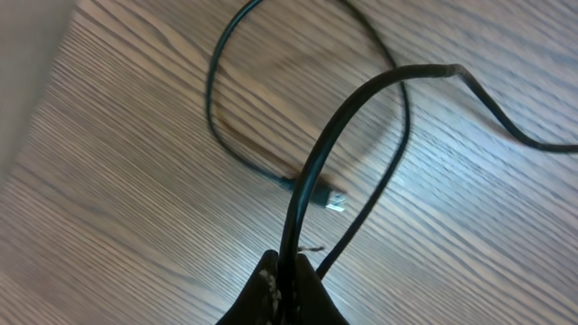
**Question:** How far would my fingertips travel in a straight line to get to the black USB plug?
**Answer:** 12.0 cm.

